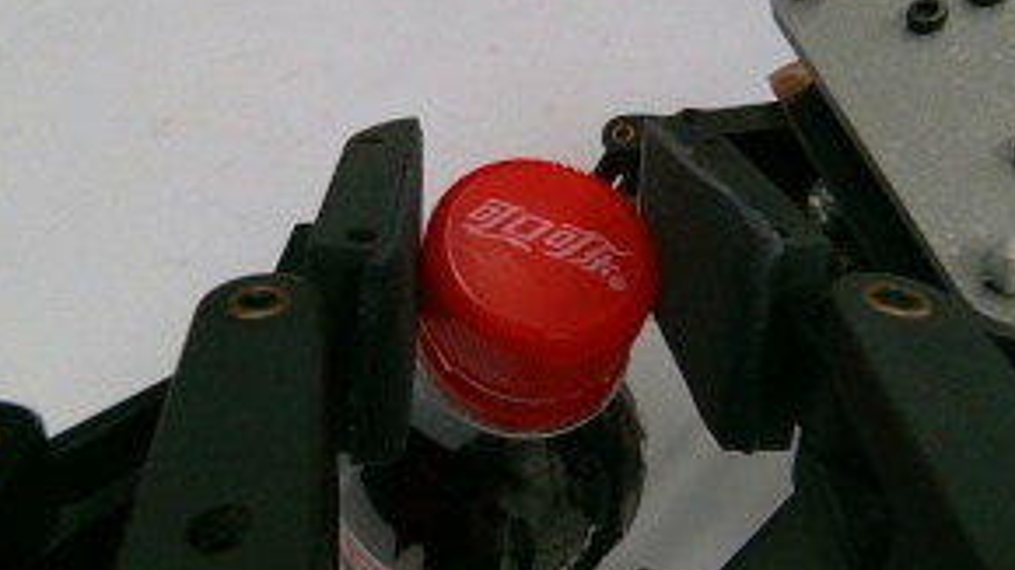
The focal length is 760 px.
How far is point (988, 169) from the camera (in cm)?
8.7
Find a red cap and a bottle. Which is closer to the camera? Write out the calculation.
Red cap: at (537, 250), depth: about 9.9 cm
Bottle: at (491, 515), depth: about 12.4 cm
Compare the depths: 9.9 < 12.4
Closer: red cap
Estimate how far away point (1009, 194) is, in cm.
8.5
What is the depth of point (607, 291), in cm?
9.6
